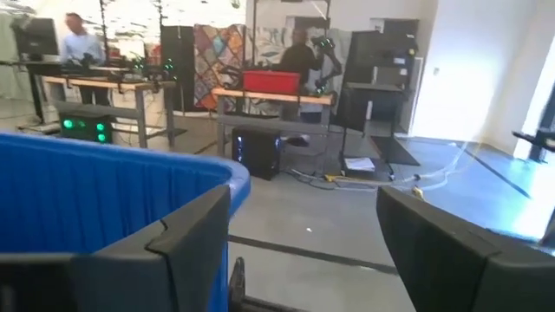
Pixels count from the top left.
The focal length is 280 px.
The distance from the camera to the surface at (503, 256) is 0.058m.
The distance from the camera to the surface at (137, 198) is 0.322m.
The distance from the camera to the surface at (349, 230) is 2.130m.
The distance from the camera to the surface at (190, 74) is 3.721m.
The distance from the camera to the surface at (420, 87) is 4.388m.
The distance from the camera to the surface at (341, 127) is 3.338m.
